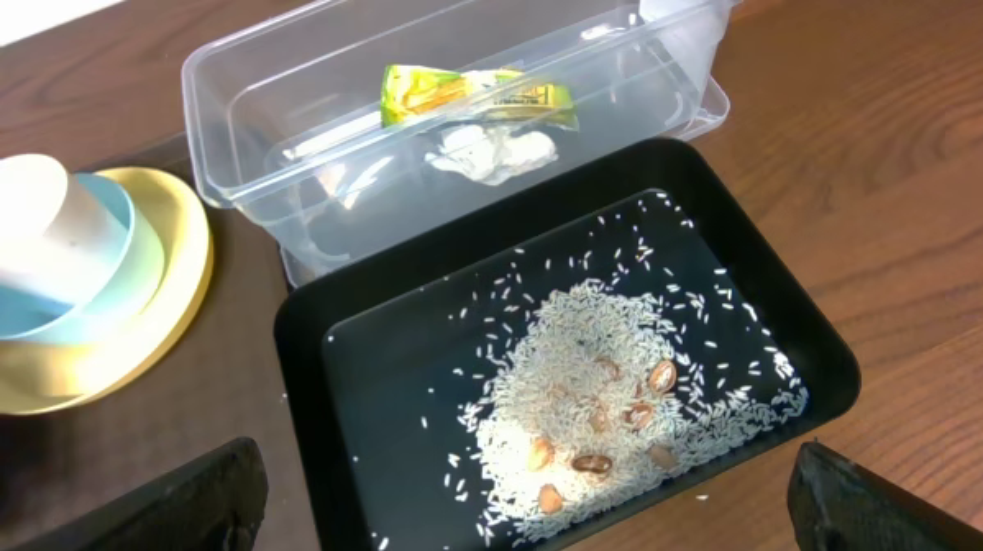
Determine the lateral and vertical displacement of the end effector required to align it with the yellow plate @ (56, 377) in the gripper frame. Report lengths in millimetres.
left by 299 mm and down by 119 mm
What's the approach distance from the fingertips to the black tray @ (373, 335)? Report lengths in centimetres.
21.7 cm
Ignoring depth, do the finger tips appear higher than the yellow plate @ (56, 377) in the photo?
no
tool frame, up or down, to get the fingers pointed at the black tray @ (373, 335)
down
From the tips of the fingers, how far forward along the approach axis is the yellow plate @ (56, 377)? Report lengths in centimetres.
21.1 cm
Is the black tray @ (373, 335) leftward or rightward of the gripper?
left
